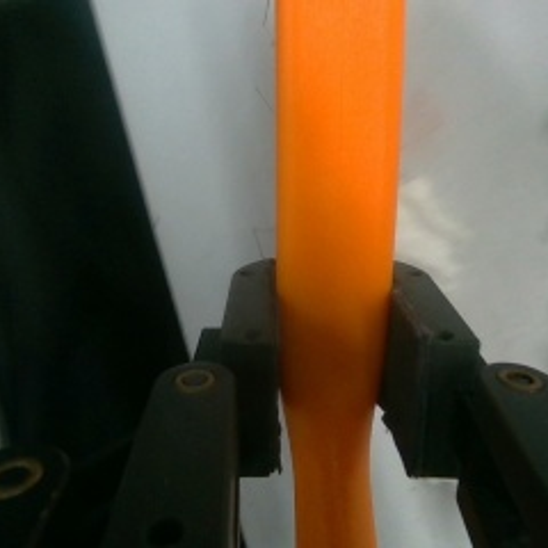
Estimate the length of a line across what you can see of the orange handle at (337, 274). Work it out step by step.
True span ≈ 2.1 cm
Endpoints: (277, 274), (391, 274)
Span in the image = 391 - 277 = 114 px
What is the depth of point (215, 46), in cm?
19.7
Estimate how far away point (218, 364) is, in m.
0.076
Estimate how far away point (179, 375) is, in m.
0.073
